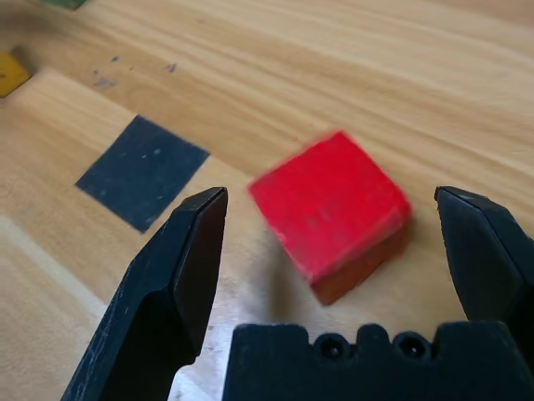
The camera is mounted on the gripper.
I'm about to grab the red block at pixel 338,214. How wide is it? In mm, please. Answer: About 39 millimeters.
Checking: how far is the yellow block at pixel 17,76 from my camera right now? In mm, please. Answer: About 223 millimeters.
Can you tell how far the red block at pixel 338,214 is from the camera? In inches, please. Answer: About 4.4 inches.
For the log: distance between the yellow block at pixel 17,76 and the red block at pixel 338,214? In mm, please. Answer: About 228 millimeters.
